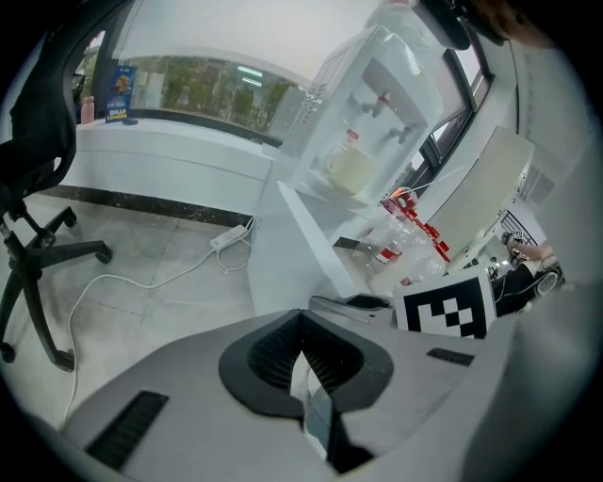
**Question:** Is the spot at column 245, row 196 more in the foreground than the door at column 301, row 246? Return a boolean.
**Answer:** false

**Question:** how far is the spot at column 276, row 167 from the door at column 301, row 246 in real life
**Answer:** about 0.362 meters

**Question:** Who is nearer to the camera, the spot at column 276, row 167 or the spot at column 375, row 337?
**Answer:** the spot at column 375, row 337

